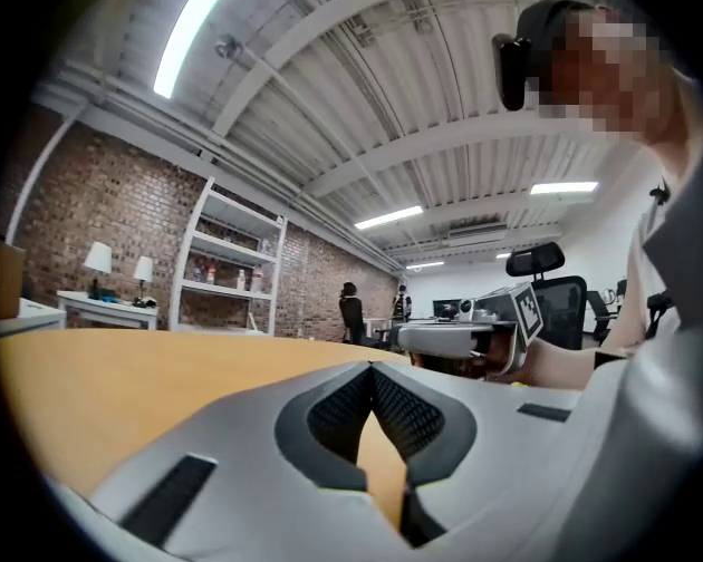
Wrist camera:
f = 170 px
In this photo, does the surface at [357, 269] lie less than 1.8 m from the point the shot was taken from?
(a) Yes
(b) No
(b) No
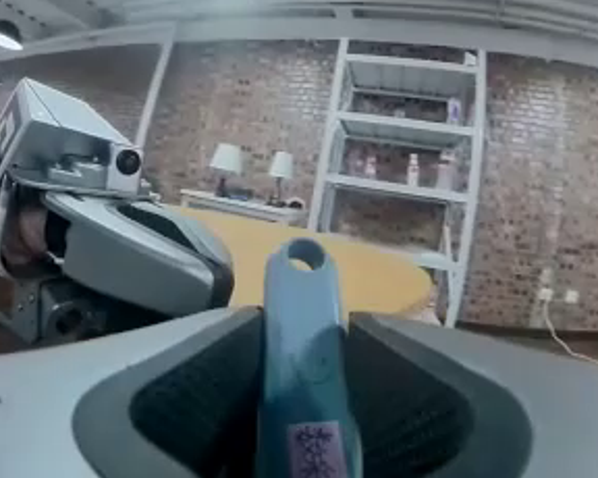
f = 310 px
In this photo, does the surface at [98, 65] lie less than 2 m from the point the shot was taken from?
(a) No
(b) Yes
(a) No
